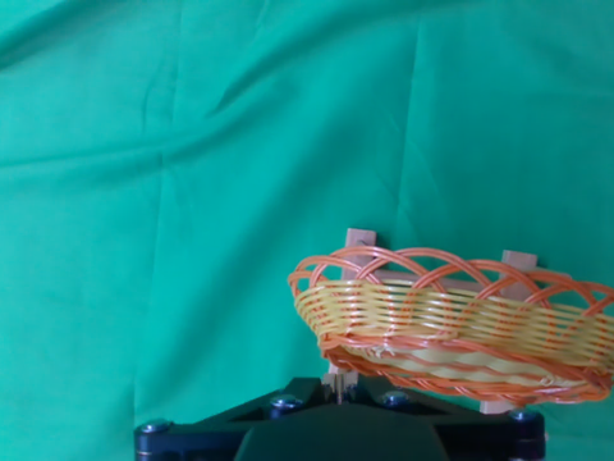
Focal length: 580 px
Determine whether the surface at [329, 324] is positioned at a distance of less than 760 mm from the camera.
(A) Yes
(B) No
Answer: (A)
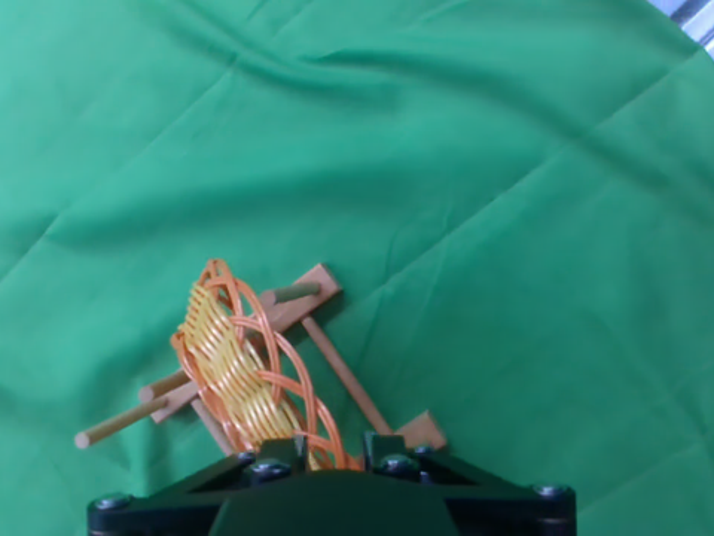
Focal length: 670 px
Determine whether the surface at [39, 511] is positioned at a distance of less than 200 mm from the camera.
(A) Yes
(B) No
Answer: (B)
